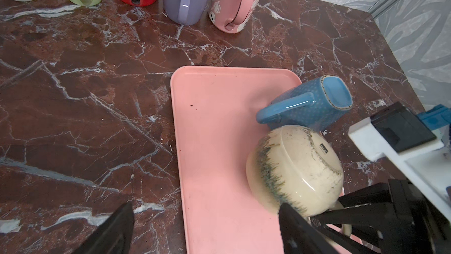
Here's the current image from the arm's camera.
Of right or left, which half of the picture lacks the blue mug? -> Left
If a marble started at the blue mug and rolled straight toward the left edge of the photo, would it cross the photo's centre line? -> Yes
